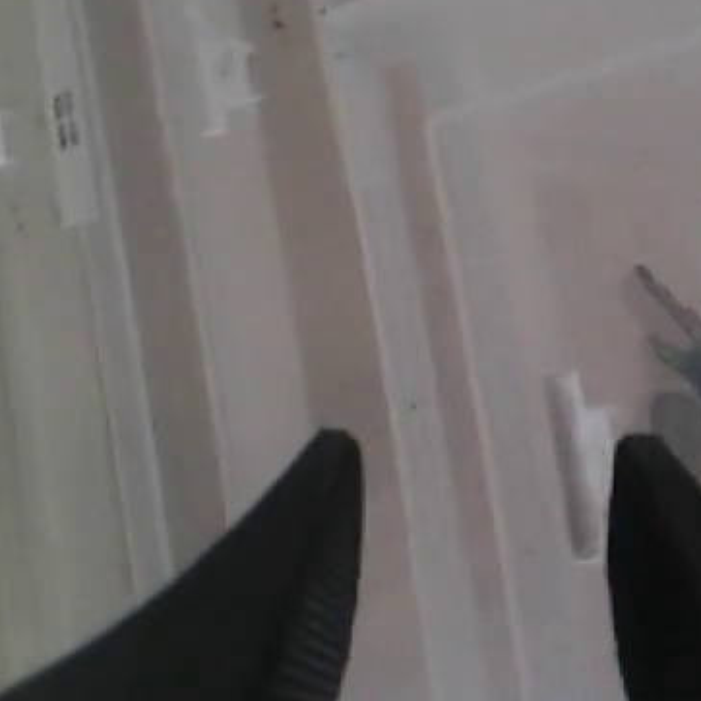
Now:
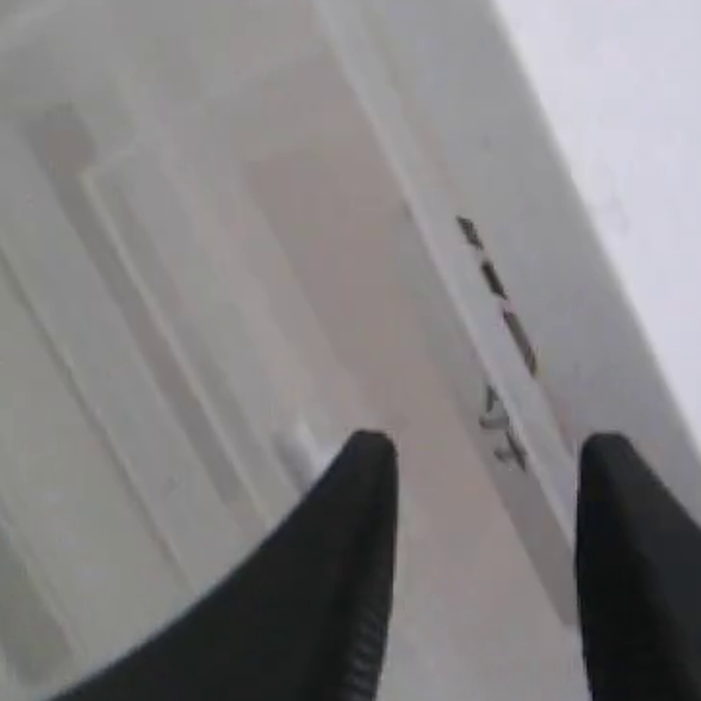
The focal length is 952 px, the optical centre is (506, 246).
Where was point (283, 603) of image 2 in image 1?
on the gripper
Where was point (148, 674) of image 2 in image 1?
on the gripper
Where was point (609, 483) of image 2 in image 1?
on the gripper
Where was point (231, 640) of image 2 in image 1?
on the gripper
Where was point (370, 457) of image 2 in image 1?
on the gripper
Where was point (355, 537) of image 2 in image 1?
on the gripper
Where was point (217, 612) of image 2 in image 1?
on the gripper
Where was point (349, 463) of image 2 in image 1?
on the gripper
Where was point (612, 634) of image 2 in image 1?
on the gripper
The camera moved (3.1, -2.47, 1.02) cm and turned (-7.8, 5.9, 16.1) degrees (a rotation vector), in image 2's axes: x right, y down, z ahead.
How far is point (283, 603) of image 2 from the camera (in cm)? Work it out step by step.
Same point in image 1: it moves with the camera, so can't triangulate
Depth: about 7.8 cm
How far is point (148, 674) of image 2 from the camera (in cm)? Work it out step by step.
Same point in image 1: it moves with the camera, so can't triangulate
Depth: about 6.7 cm
